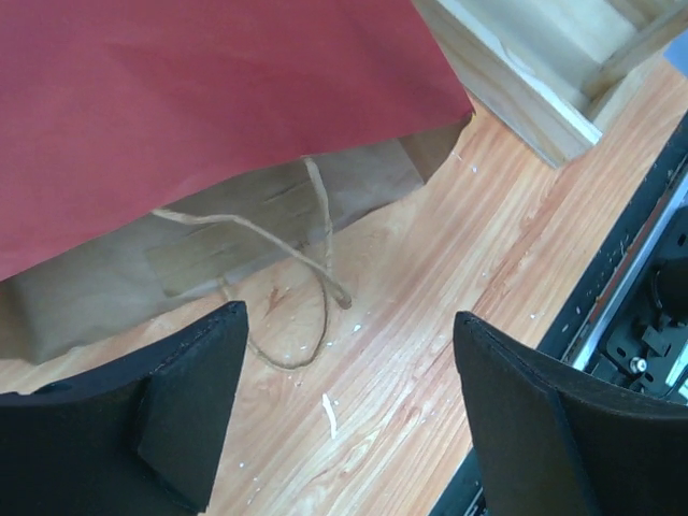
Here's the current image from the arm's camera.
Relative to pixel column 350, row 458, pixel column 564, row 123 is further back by 5.0 centimetres.
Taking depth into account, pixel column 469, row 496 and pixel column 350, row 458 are 10.4 centimetres apart.
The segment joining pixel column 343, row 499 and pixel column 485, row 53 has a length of 39.2 centimetres.
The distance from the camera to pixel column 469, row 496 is 33.8 centimetres.
